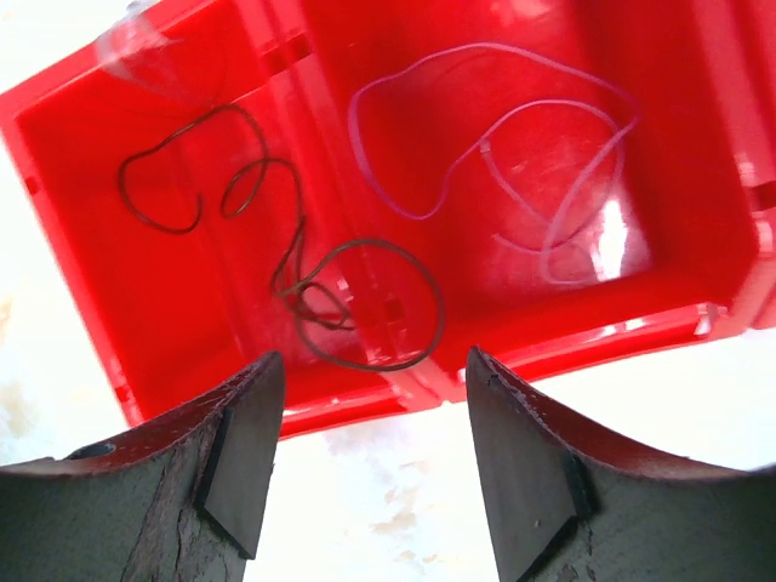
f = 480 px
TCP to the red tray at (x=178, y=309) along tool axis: 6.1 cm
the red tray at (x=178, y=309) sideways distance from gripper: left 9.6 cm
